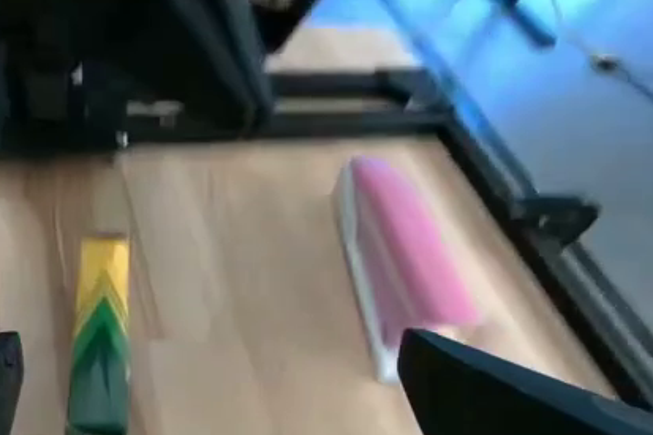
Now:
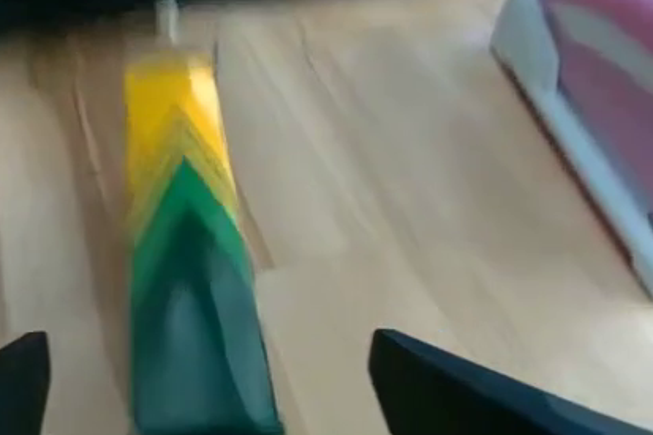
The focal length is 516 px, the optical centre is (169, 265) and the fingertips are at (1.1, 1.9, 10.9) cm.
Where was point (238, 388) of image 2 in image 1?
[114, 408]
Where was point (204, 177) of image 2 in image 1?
[113, 308]
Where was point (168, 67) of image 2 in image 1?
[105, 244]
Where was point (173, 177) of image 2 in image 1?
[97, 306]
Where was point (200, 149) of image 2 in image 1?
[113, 292]
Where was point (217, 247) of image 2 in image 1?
[112, 346]
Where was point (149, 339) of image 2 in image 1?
[77, 382]
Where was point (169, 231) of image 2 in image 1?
[93, 335]
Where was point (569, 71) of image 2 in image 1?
[360, 233]
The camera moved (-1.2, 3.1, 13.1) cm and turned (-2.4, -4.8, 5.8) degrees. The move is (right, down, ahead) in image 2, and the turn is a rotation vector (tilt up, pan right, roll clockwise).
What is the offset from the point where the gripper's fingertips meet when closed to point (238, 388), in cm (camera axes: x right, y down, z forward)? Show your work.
Same point in image 1: (114, 408)
Lens distortion: small
Corrected for the turn = (114, 408) rotated by (2.4, 4.8, -5.8) degrees = (171, 387)
Shift in x = 171 - 238 = -67 px
Pixels from centre = 171 - 169 = 2 px
Depth = (focal length · move right - pixels from centre · move ahead) / shift = (516 · (-1.2) - 2 · 13.1) / (-67) = (-619.2 - 26.2) / (-67) = -645.4 / (-67) = 9.6 cm
Right of the camera = (x - centre x) · depth / focal length = (238 - 169) · 9.6 / 516 = 1.3 cm
Down from the camera = (y - centre y) · depth / focal length = (388 - 265) · 9.6 / 516 = 2.3 cm
Offset = (right, down, depth) - fingertips = (1.3, 2.3, 9.6) - (1.1, 1.9, 10.9) = (0.2, 0.4, -1.3) cm
If I closed now, would that point be between the fingertips? yes
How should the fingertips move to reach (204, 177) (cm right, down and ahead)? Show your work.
Same point in image 1: (113, 308)
Lens distortion: small
Corrected for the turn = (113, 308) rotated by (2.4, 4.8, -5.8) degrees = (160, 289)
Shift in y = 289 - 177 = 112 px
Pixels from centre = 289 - 265 = 24 px
Depth = (focal length · move down - pixels from centre · move ahead) / shift = (516 · 3.1 - 24 · 13.1) / 112 = (1599.6 - 314.4) / 112 = 1285.2 / 112 = 11.5 cm
Right of the camera = (x - centre x) · depth / focal length = (204 - 169) · 11.5 / 516 = 0.8 cm
Down from the camera = (y - centre y) · depth / focal length = (177 - 265) · 11.5 / 516 = -2.0 cm
Offset = (right, down, depth) - fingertips = (0.8, -2.0, 11.5) - (1.1, 1.9, 10.9) = (-0.3, -3.9, 0.6) cm
If I closed now, would that point be between the fingertips? no
